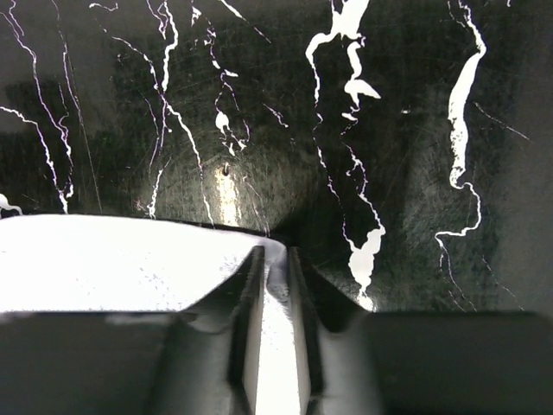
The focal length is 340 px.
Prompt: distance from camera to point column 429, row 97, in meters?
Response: 0.125 m

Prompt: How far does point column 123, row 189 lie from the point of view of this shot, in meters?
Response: 0.160 m

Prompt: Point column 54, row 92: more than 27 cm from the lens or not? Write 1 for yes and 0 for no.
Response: 0

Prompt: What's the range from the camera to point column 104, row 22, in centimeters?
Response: 14.0 cm

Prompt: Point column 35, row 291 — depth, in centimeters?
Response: 18.5 cm

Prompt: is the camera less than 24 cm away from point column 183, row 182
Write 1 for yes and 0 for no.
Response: 1

